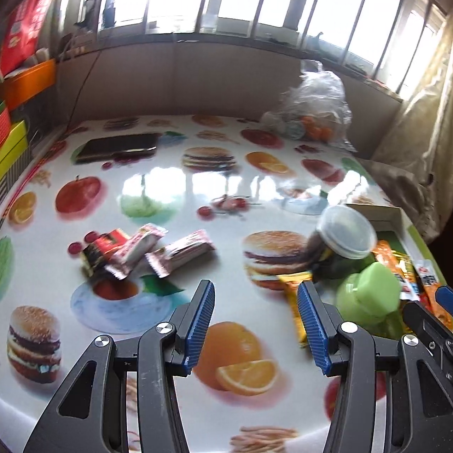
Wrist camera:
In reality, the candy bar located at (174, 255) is 2.4 cm wide.
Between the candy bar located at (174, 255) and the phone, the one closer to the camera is the candy bar.
